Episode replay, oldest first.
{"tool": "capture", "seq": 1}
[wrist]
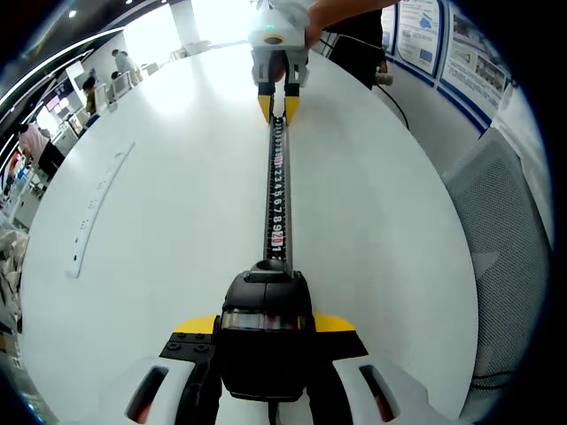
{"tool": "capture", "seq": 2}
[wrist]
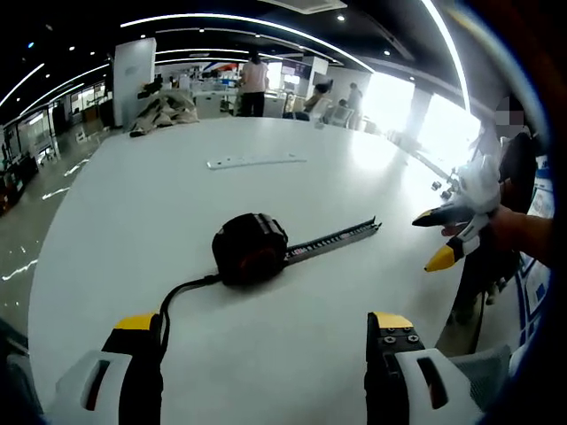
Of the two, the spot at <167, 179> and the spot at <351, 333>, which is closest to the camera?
the spot at <351, 333>
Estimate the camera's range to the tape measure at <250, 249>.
18.4 centimetres
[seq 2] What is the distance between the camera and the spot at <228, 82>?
379.9 centimetres
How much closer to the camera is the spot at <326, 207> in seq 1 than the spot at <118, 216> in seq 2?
7.9 centimetres
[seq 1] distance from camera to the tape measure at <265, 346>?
6.4 centimetres
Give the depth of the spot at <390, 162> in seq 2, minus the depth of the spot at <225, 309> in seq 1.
75.8 centimetres
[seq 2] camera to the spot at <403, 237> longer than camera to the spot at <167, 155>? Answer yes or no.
no
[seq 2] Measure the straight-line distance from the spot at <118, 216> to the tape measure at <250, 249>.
28.7 centimetres
